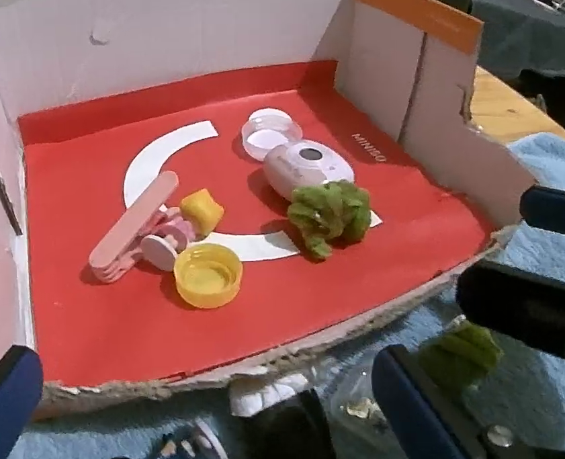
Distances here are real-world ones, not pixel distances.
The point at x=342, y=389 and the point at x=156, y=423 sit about 3.0 inches from each other.
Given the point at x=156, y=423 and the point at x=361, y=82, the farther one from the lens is the point at x=361, y=82.
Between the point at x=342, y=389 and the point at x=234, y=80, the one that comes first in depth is the point at x=342, y=389.
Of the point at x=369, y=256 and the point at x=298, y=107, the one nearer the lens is the point at x=369, y=256.
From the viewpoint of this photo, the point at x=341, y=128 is 12.0 inches away.
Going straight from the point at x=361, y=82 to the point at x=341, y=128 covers 2.2 inches.
